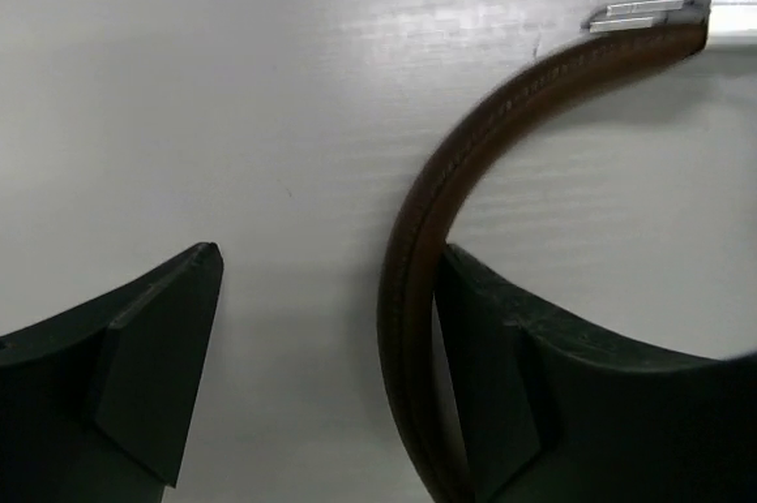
The horizontal direction the silver slider at <691, 12> must move in the image to reach the brown headband at <444, 177> is left.
Vertical direction in the photo, the brown headband at <444, 177> to the silver slider at <691, 12>: up.
